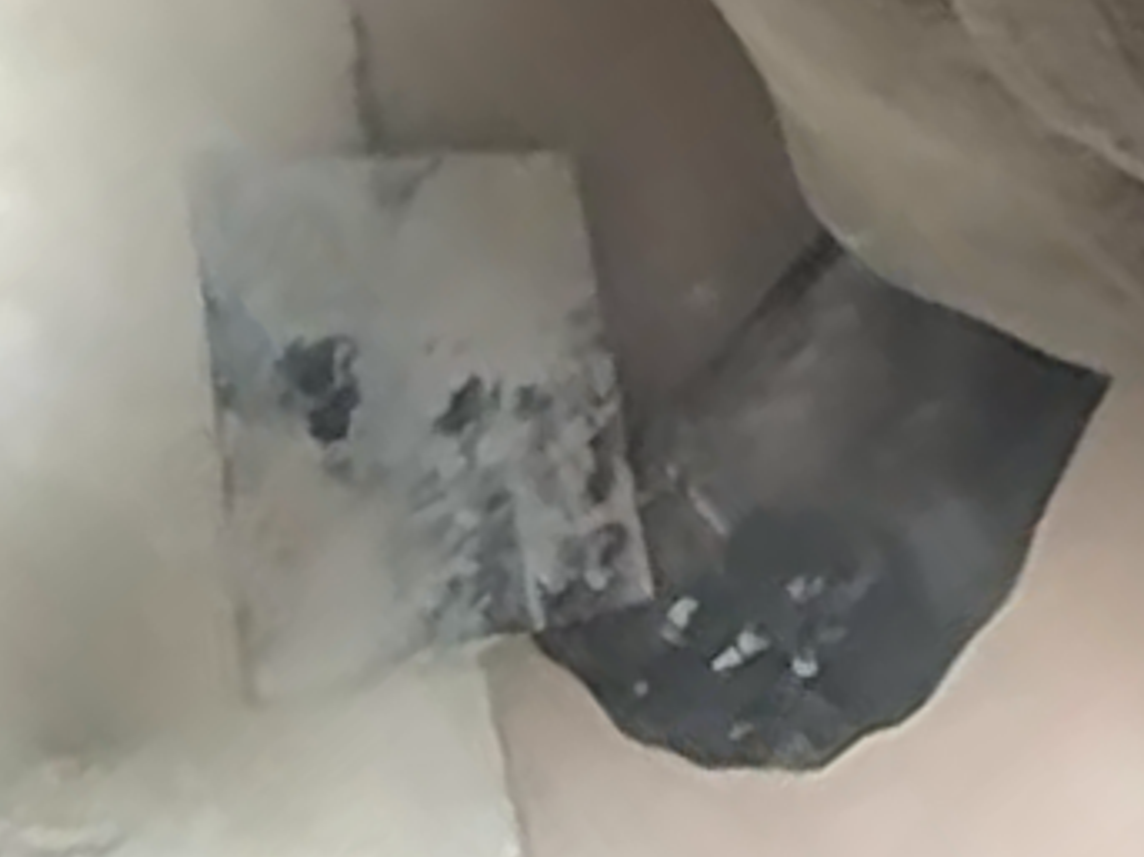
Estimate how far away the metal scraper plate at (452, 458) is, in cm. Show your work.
Opposite edges: (331, 156), (331, 694)
True size: about 13.3 cm
Size in the image = 694 - 156 = 538 px
Focal length: about 2060 px
Distance from the camera = focal length * true size / size in the image = 2060 * 13.3 / 538 = 50.9 cm
